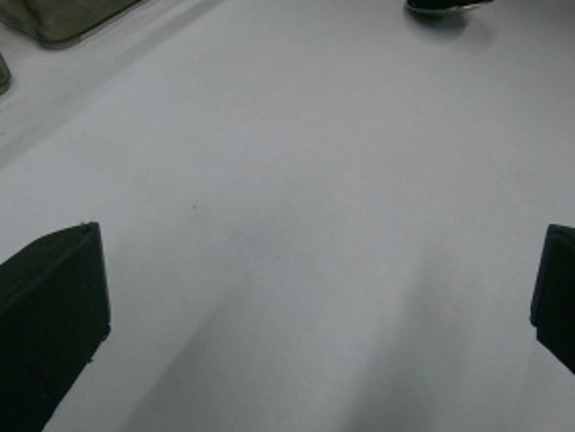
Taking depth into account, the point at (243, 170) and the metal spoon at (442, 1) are 15 centimeters apart.
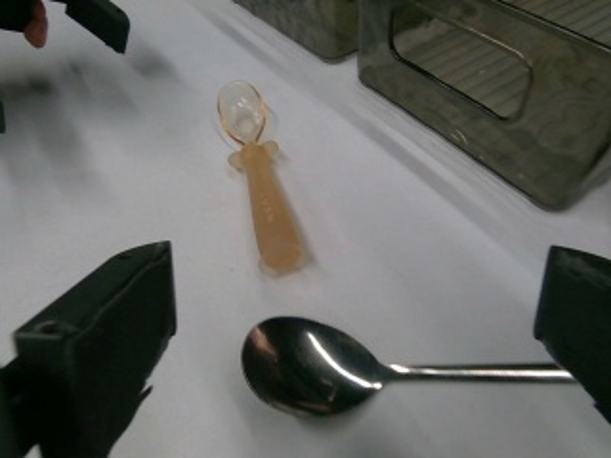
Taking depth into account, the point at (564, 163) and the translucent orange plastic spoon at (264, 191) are 13 centimeters apart.
